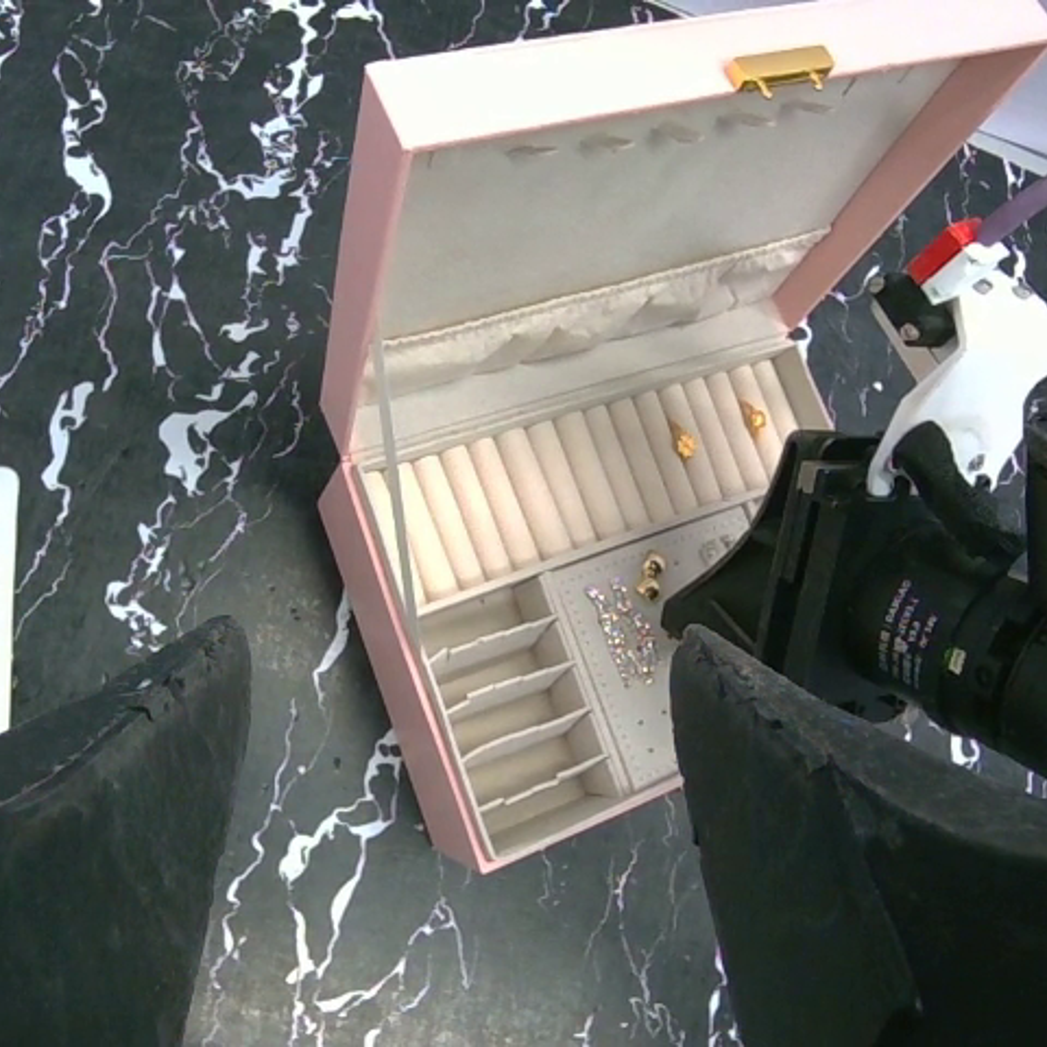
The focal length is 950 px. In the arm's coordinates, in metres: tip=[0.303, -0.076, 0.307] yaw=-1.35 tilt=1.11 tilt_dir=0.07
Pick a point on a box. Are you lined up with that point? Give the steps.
Box: pixel (627, 186)
Where the gripper would land, going straight down: (275, 702)
Offset right in the image ≈ 0.090 m
Offset up in the image ≈ 0.163 m
Image right, in the arm's axes = (cos(yaw), sin(yaw)) = (cos(-1.35), sin(-1.35)) = (0.219, -0.976)
Image up, in the arm's axes = (-sin(yaw), cos(yaw)) = (0.976, 0.219)
Move = offset right × image right + offset up × image up = 0.090 × (0.219, -0.976) + 0.163 × (0.976, 0.219) = (0.179, -0.052) m
New position = tip + move = (0.303, -0.076) + (0.179, -0.052) = (0.482, -0.128) m
Length of the move = √(0.179² + (-0.052)²) = 0.186 m
Lined up (within 0.02 m)? 0.186 ≥ 0.02, so no
